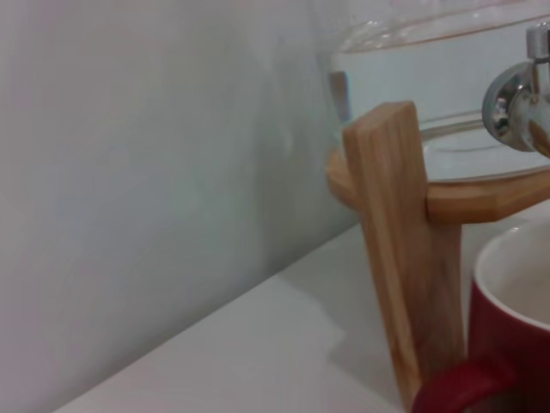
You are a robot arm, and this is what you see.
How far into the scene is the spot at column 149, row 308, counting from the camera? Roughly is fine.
The depth of the spot at column 149, row 308 is 36 centimeters.
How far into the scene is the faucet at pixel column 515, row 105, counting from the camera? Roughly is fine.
The depth of the faucet at pixel column 515, row 105 is 19 centimeters.
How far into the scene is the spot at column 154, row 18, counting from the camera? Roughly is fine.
The depth of the spot at column 154, row 18 is 33 centimeters.
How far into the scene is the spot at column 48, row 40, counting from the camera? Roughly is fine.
The depth of the spot at column 48, row 40 is 29 centimeters.
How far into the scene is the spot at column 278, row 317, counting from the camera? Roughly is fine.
The depth of the spot at column 278, row 317 is 35 centimeters.
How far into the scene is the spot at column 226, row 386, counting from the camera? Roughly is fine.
The depth of the spot at column 226, row 386 is 30 centimeters.
